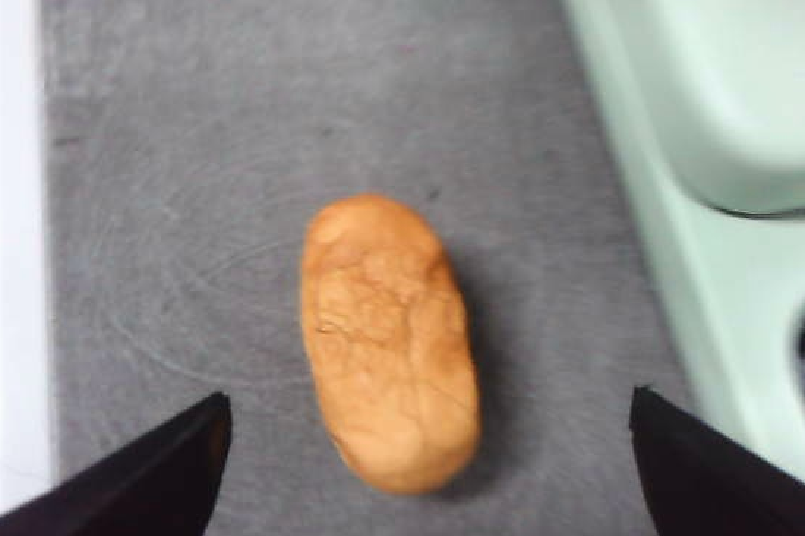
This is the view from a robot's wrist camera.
Could you tell me how long the potato located at 387,341 is in the real world?
Options: 11 millimeters | 23 millimeters | 92 millimeters | 46 millimeters
92 millimeters
Work out how far the potato located at 387,341 is from the camera's viewpoint.
Options: 353 millimeters | 193 millimeters | 105 millimeters | 57 millimeters
193 millimeters
Before the grasp: does the potato located at 387,341 fit within a 31 millimeters grip aperture?
Options: Yes | No
No
